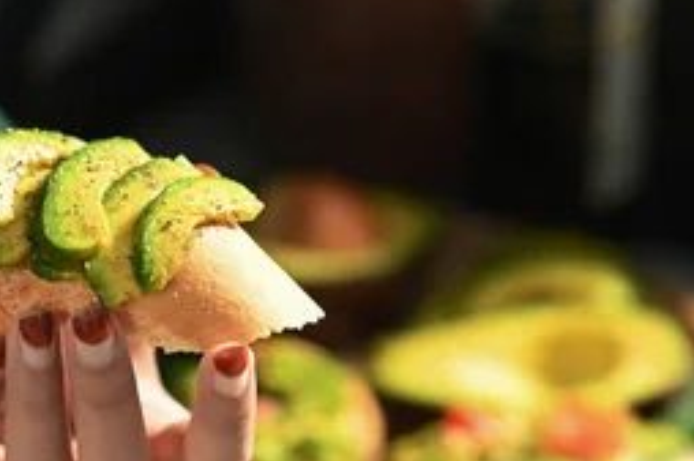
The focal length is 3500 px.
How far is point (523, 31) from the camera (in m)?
1.249
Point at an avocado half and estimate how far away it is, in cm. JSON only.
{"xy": [536, 358], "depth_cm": 111.7}
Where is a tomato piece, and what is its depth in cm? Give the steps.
Location: (586, 432)
Edge pixels: (539, 432), (627, 432)
Span in pixels = 627 - 539 = 88 px
Real span ~ 2.6 cm
Distance = focal length * real span / span in pixels = 3500 * 2.6 / 88 = 103.4 cm
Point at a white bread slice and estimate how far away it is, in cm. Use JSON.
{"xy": [12, 293], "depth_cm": 81.3}
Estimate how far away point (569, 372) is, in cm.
111.6
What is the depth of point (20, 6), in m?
1.346
